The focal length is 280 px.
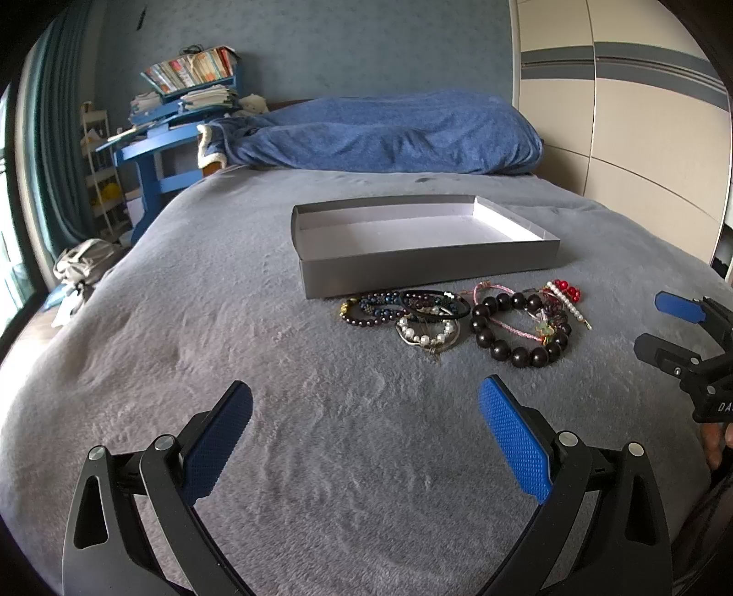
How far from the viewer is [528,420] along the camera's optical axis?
0.074 metres

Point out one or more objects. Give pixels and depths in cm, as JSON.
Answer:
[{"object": "grey bed cover", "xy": [228, 367], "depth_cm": 17.2}, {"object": "grey box", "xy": [426, 266], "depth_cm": 24.0}]

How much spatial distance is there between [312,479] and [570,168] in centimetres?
193.2

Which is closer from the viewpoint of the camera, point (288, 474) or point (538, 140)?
point (288, 474)

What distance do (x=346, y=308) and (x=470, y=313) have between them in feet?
0.332

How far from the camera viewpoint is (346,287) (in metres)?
0.233

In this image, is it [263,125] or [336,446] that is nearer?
[336,446]

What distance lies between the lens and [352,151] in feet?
3.043

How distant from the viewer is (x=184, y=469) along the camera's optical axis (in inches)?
2.18

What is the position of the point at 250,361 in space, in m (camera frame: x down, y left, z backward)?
(0.039, 0.078, -0.177)

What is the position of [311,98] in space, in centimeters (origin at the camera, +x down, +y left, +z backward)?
(-127.8, 34.4, -140.8)

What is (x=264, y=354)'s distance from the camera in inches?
7.22

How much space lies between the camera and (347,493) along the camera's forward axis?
0.348ft

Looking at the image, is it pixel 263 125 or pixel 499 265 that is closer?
pixel 499 265

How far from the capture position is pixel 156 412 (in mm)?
132

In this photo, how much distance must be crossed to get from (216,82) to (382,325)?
179.8 centimetres

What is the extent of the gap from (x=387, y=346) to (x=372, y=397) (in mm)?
45

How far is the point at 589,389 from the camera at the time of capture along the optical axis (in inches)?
5.56
